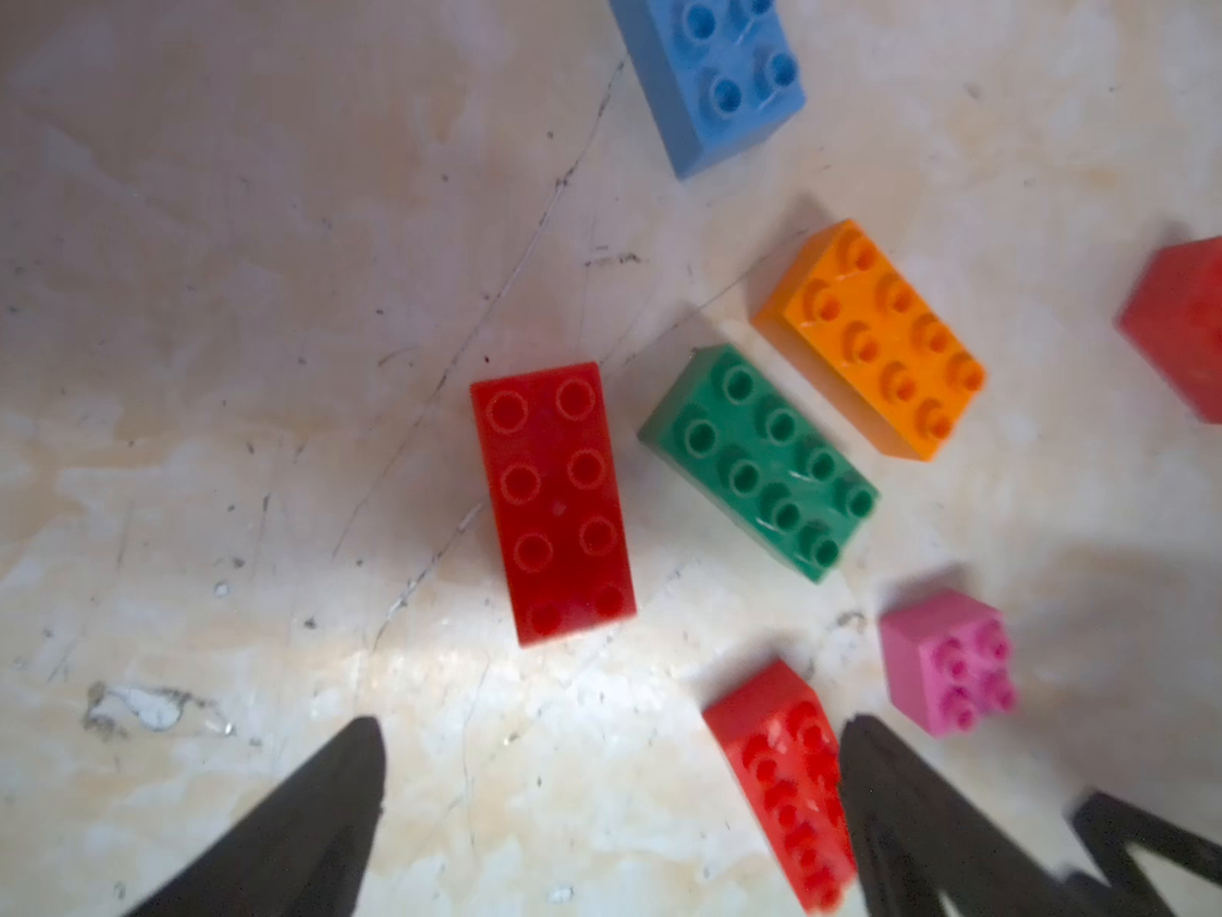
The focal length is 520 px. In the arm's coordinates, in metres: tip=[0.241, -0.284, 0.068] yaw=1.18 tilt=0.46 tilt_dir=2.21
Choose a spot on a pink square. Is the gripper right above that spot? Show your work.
Pink square: pixel (948, 660)
Where the gripper would land: (560, 623)
Error right in the picture ≈ 0.114 m
Error up in the picture ≈ -0.014 m
Picture right, in the arm's axes = (cos(yaw), sin(yaw)) = (cos(1.18), sin(1.18)) = (0.381, 0.925)
Picture up, in the arm's axes = (-sin(yaw), cos(yaw)) = (-0.925, 0.381)
Move = error right × picture right + error up × picture up = 0.114 × (0.381, 0.925) + (-0.014) × (-0.925, 0.381) = (0.056, 0.100) m
Target = tip + move = (0.241, -0.284) + (0.056, 0.100) = (0.297, -0.184) m
Length of the move = √(0.056² + 0.100²) = 0.115 m
Lined up (within 0.02 m)? 0.115 ≥ 0.02, so no
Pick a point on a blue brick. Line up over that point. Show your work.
Blue brick: pixel (710, 79)
Where the gripper would land: (560, 623)
Error right in the picture ≈ 0.034 m
Error up in the picture ≈ 0.132 m
Picture right, in the arm's axes = (cos(yaw), sin(yaw)) = (cos(1.18), sin(1.18)) = (0.381, 0.925)
Picture up, in the arm's axes = (-sin(yaw), cos(yaw)) = (-0.925, 0.381)
Move = error right × picture right + error up × picture up = 0.034 × (0.381, 0.925) + 0.132 × (-0.925, 0.381) = (-0.109, 0.082) m
Target = tip + move = (0.241, -0.284) + (-0.109, 0.082) = (0.132, -0.202) m
Length of the move = √((-0.109)² + 0.082²) = 0.136 m
Lined up before moving (within 0.02 m)? 0.136 ≥ 0.02, so no
